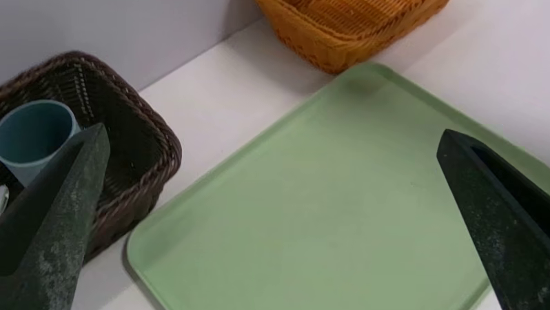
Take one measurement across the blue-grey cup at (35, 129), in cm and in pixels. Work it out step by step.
Physical span ≈ 7.2 cm
Edges: (4, 164), (61, 102)
Apparent span = √((61 - 4)² + (164 - 102)²) = 84 px
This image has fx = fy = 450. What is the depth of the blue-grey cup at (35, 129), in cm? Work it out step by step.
Depth = focal length × physical span / apparent span = 450 × 7.2 / 84 = 38.6 cm
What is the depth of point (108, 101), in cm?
45.6
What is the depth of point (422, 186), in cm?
45.8
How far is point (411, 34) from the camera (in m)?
0.601
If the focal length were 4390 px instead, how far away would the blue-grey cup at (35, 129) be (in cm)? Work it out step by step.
Depth = focal length × physical span / apparent span = 4390 × 7.2 / 84 = 376.3 cm
